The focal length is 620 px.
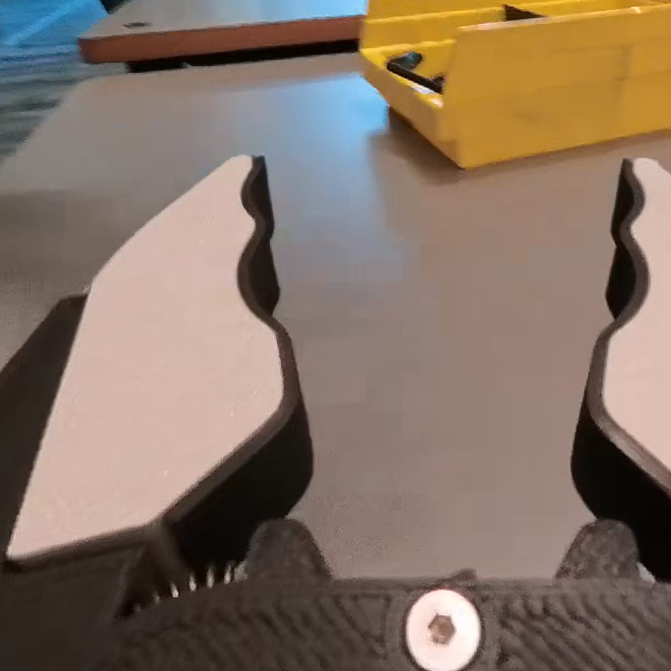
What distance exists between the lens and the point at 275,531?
68 mm

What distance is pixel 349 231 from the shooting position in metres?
0.372

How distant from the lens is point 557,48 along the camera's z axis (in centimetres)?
37.2

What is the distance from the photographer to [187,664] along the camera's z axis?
0.058 m

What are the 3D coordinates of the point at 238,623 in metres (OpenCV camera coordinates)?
(-0.007, 0.022, 0.059)

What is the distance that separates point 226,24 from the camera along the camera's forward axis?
759 millimetres

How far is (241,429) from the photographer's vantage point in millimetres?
77

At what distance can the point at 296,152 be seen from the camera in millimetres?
489

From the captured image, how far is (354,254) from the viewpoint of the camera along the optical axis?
0.352m

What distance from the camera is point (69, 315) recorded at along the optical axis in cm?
9.4
